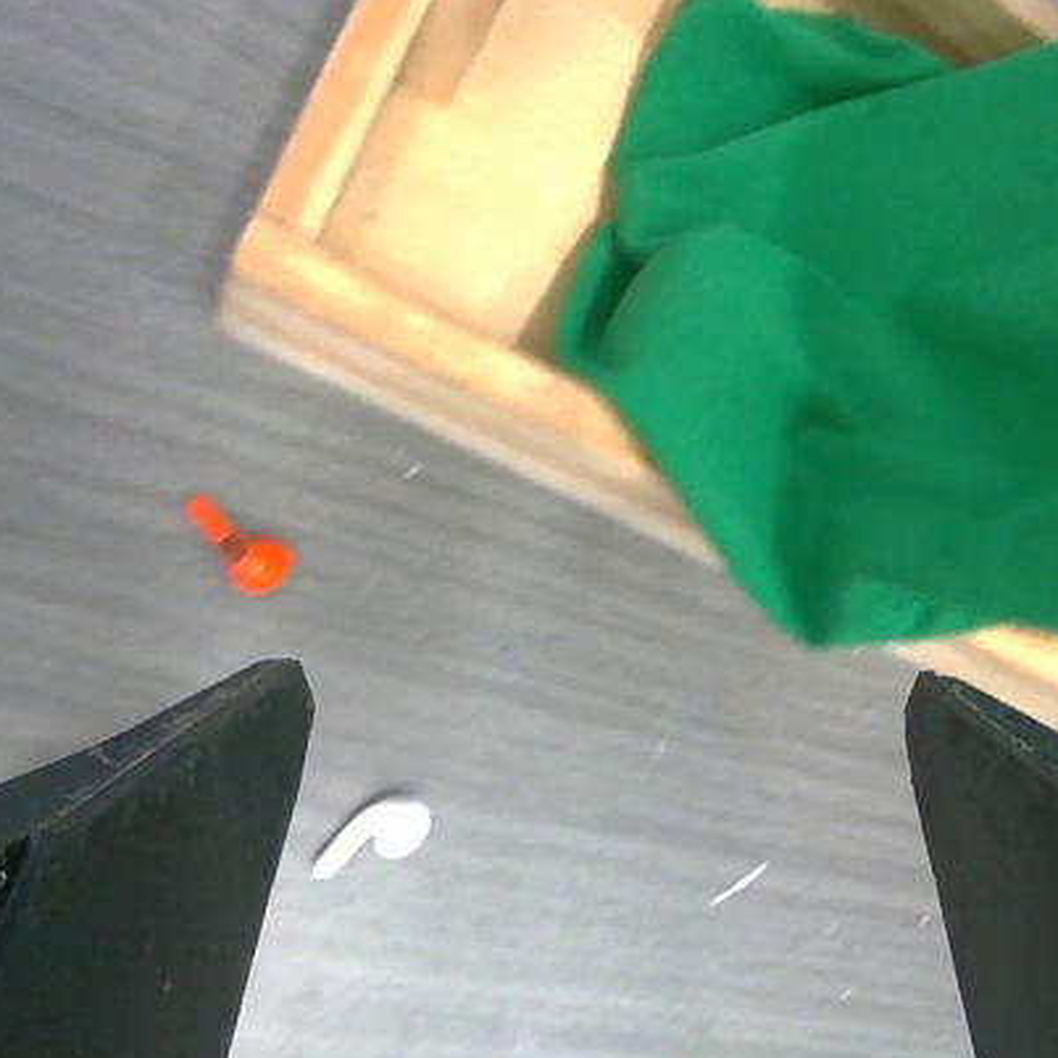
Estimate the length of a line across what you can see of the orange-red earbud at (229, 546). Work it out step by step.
Real span ≈ 3.0 cm
Edge pixels: (193, 525), (286, 580)
Span in the image = √((286 − 193)² + (580 − 525)²) = 108 px
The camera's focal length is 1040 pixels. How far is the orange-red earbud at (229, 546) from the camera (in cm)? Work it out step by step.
Depth = focal length × real span ÷ span in the image = 1040 × 3.0 ÷ 108 = 28.9 cm
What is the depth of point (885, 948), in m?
0.373
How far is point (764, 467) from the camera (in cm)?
29.1
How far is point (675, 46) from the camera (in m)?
0.346
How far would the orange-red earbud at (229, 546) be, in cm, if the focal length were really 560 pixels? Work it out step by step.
Depth = focal length × real span ÷ span in the image = 560 × 3.0 ÷ 108 = 15.6 cm
